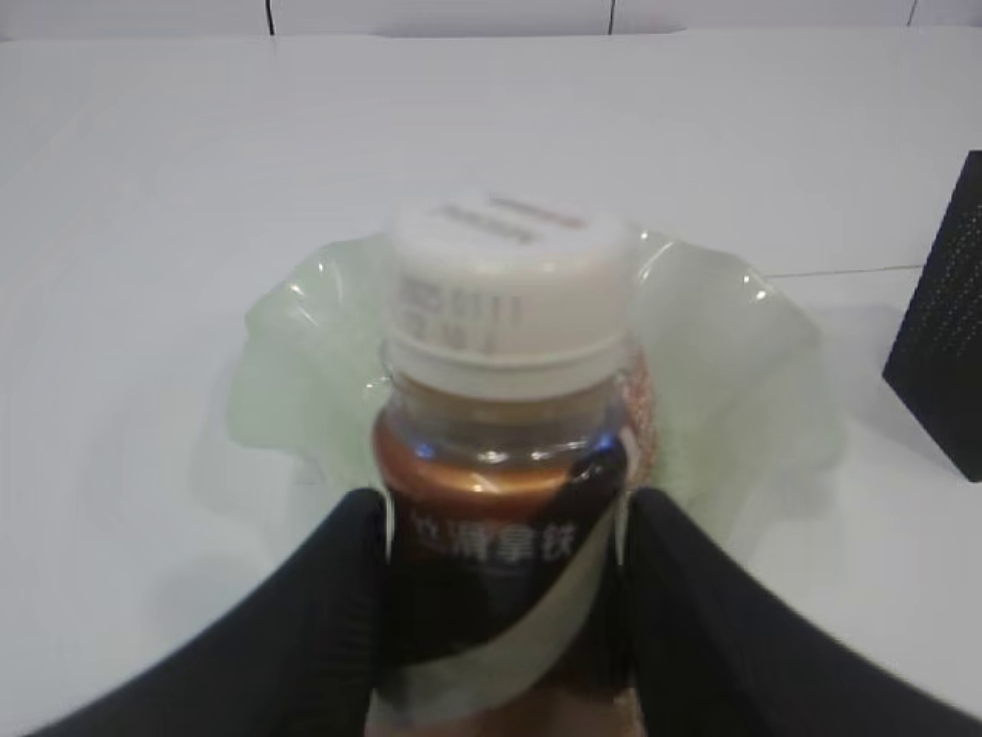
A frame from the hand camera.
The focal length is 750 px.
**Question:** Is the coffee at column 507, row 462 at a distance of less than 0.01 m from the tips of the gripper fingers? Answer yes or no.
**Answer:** no

